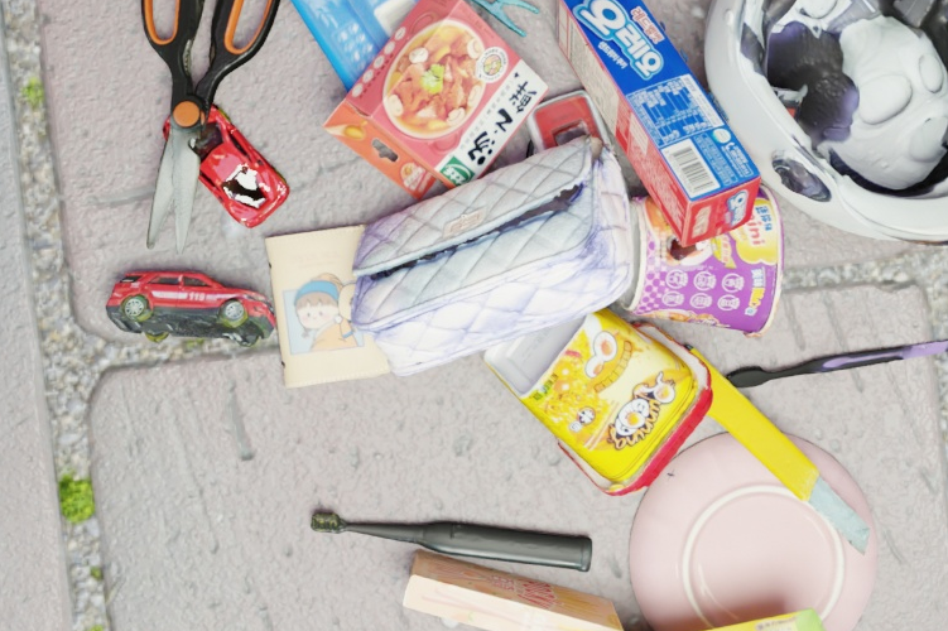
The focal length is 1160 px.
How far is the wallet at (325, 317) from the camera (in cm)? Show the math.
Edges: (316, 230), (338, 382)
Real size across the line of sight ~ 11.5 cm
Apparent size = sqrt((338 - 316)**2 + (382 - 230)**2) = 154 px
Depth = focal length * real size / apparent size = 1160 * 11.5 / 154 = 86.6 cm
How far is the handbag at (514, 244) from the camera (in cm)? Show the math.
Edges: (351, 310), (630, 212)
Real size across the line of sight ~ 20.3 cm
Apparent size = sqrt((630 - 351)**2 + (310 - 212)**2) = 296 px
Depth = focal length * real size / apparent size = 1160 * 20.3 / 296 = 79.6 cm
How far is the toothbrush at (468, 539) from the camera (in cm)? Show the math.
Edges: (310, 520), (591, 554)
Real size across the line of sight ~ 21.3 cm
Apparent size = sqrt((591 - 310)**2 + (554 - 520)**2) = 283 px
Depth = focal length * real size / apparent size = 1160 * 21.3 / 283 = 87.3 cm
